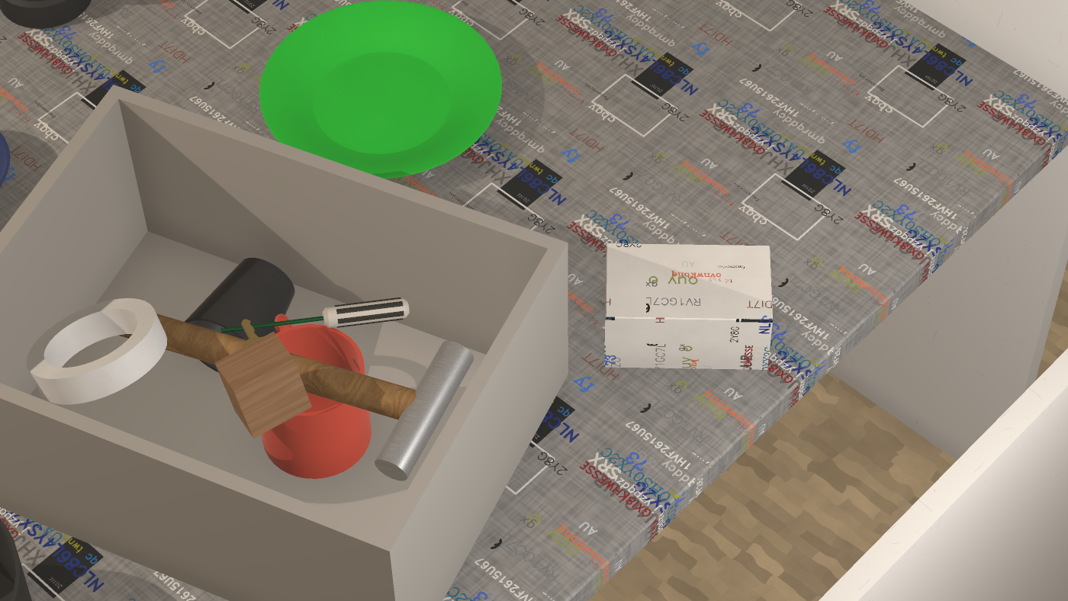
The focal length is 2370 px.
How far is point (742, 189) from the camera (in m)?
2.050
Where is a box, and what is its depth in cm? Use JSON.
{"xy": [687, 306], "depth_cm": 188.7}
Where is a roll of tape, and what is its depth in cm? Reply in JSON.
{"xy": [105, 368], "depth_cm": 175.6}
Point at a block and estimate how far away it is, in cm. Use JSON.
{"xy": [263, 384], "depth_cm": 172.8}
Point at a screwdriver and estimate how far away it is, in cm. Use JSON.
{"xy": [349, 314], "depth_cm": 184.3}
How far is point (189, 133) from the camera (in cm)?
188.7
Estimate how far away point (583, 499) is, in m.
1.857
